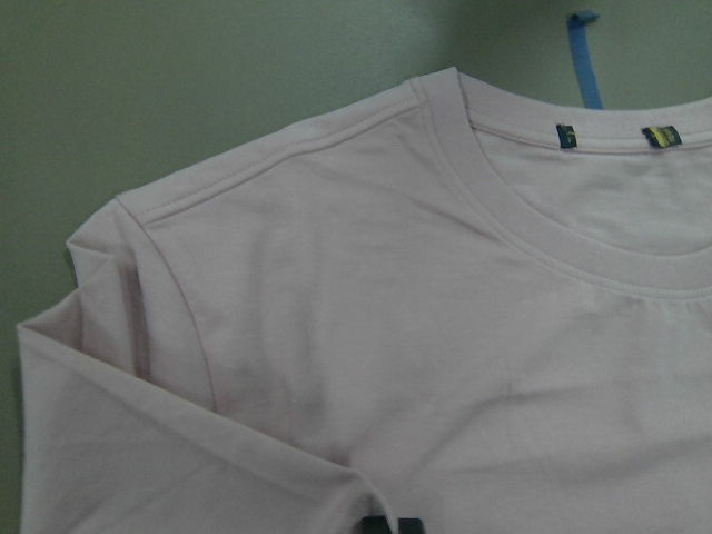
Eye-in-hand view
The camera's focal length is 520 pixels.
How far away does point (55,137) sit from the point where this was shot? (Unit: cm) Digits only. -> 21.4
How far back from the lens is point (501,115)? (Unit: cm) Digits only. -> 28.0
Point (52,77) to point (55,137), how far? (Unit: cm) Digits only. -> 2.9
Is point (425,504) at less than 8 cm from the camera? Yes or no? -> no
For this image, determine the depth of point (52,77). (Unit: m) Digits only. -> 0.221
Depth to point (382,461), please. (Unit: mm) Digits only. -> 209
